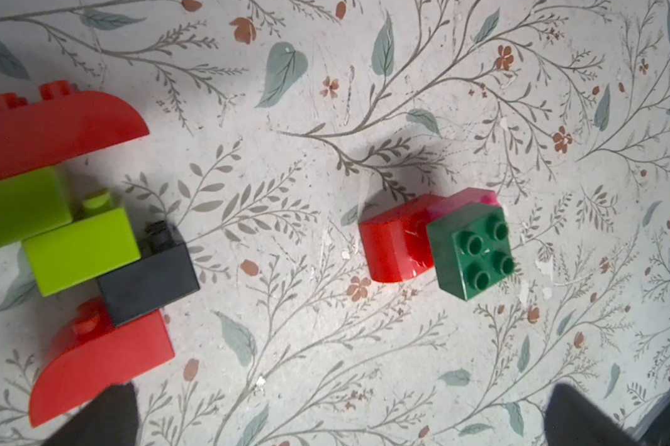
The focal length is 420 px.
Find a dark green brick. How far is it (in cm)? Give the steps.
Location: (469, 235)
Edges: (434, 259), (509, 243)
Apparent size = sqrt((509 - 434)**2 + (259 - 243)**2) = 77 px
True size ~ 3.5 cm
Depth = focal length * true size / apparent size = 420 * 3.5 / 77 = 19.1 cm
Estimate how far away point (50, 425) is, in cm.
16.8
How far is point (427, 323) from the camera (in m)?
0.25
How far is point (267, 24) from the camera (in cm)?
19.9
